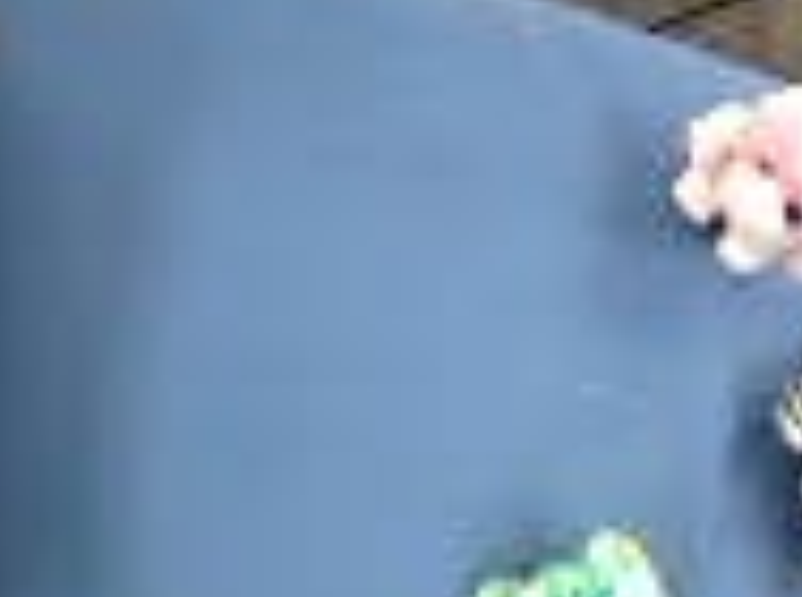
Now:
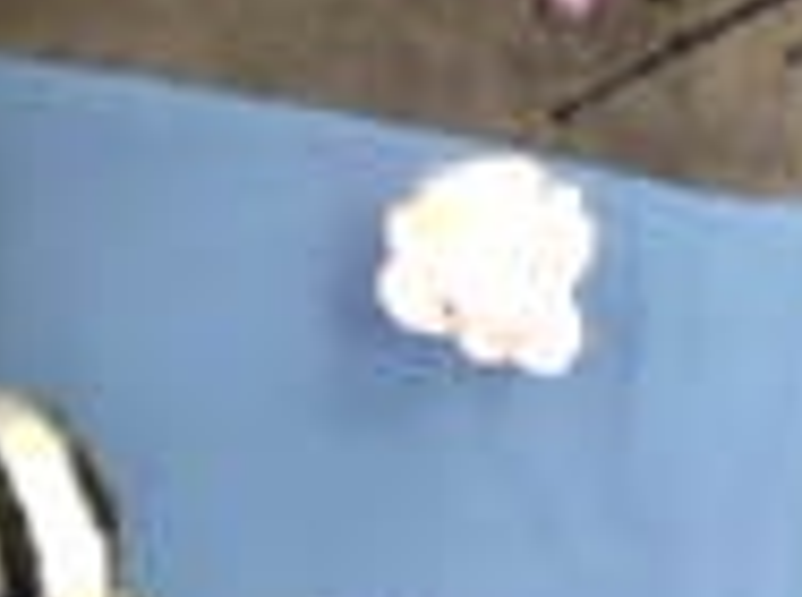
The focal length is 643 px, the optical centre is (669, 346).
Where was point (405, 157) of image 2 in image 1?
[672, 63]
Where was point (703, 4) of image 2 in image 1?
out of view
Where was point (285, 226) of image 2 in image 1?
[551, 115]
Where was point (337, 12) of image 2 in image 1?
out of view
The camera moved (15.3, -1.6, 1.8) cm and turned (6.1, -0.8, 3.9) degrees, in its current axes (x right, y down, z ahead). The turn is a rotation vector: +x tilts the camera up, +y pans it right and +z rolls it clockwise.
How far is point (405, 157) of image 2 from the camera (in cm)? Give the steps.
Match in image 1: (672, 63)
Lens distortion: too large to triangulate
Depth by eye: about 36.6 cm
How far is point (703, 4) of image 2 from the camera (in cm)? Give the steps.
Match in image 1: out of view, so can't triangulate
Depth by eye: about 149.7 cm
